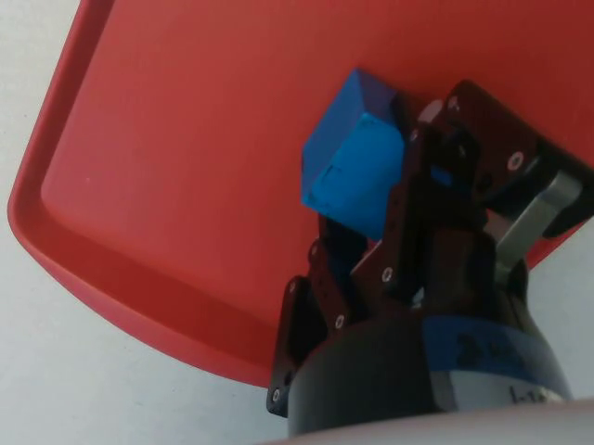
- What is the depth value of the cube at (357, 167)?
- Roughly 23.1 cm
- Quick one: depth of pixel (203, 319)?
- Roughly 34.5 cm
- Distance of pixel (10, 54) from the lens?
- Roughly 27.0 cm
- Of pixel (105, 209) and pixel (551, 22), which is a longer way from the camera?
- Pixel (105, 209)
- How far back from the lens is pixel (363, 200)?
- Roughly 23.9 cm
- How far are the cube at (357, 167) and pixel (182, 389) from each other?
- Roughly 25.8 cm
